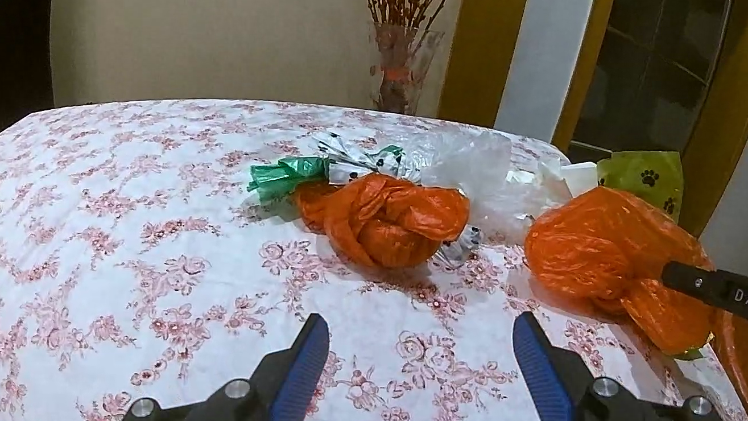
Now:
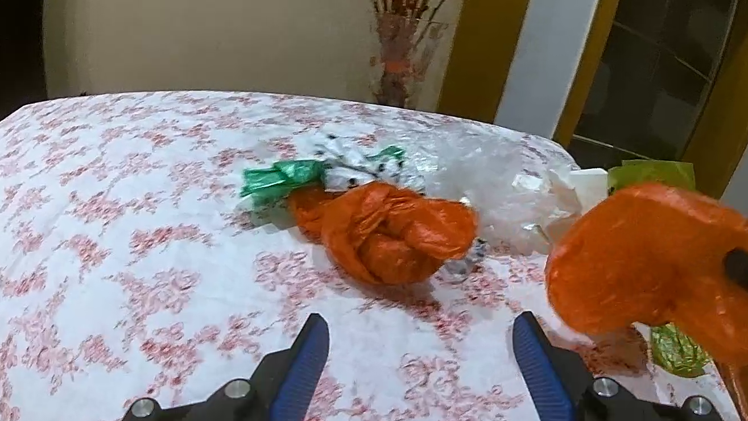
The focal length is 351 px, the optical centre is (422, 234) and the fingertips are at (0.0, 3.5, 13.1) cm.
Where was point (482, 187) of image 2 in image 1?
[476, 180]
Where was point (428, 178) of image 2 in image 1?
[424, 172]
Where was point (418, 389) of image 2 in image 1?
[415, 363]
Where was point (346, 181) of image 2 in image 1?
[347, 175]
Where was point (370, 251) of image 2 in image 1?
[369, 235]
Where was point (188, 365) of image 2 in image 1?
[196, 341]
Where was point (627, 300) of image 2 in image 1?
[616, 281]
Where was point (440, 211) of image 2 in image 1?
[434, 198]
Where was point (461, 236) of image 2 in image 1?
[454, 219]
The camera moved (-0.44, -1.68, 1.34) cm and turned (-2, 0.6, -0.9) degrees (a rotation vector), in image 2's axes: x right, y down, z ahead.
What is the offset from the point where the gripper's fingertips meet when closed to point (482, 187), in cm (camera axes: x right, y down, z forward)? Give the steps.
Match in image 1: (476, 180)
Lens distortion: small
Without the rotation = (476, 180) rotated by (2, -0.6, 0.9) degrees = (473, 168)
Disparity in y = 168 − 187 = -19 px
Pixels from centre = 168 − 234 = -66 px
Depth = (focal length × move down − pixels from centre × move ahead) / disparity = (351 × (-1.68) − (-66) × 1.34) / (-19) = (-589.68 − (-88.44)) / (-19) = -501.24 / (-19) = 26.4 cm
Right of the camera = (x − centre x) × depth / focal length = (482 − 422) × 26.4 / 351 = 4.5 cm
Down from the camera = (y − centre y) × depth / focal length = (187 − 234) × 26.4 / 351 = -3.5 cm
From the fingertips = (right, down, depth) − fingertips = (4.5, -3.5, 26.4) − (0.0, 3.5, 13.1) = (4.5, -7.0, 13.3) cm
Would the fingertips close on that exact spot? no
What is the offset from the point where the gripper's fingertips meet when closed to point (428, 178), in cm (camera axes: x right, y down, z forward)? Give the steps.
Match in image 1: (424, 172)
Lens distortion: small
Without the rotation = (424, 172) rotated by (2, -0.6, 0.9) degrees = (421, 159)
Disparity in y = 159 − 178 = -19 px
Pixels from centre = 159 − 234 = -75 px
Depth = (focal length × move down − pixels from centre × move ahead) / disparity = (351 × (-1.68) − (-75) × 1.34) / (-19) = (-589.68 − (-100.5)) / (-19) = -489.18 / (-19) = 25.7 cm
Right of the camera = (x − centre x) × depth / focal length = (428 − 422) × 25.7 / 351 = 0.4 cm
Down from the camera = (y − centre y) × depth / focal length = (178 − 234) × 25.7 / 351 = -4.1 cm
From the fingertips = (right, down, depth) − fingertips = (0.4, -4.1, 25.7) − (0.0, 3.5, 13.1) = (0.4, -7.6, 12.6) cm
Would the fingertips close on that exact spot? no
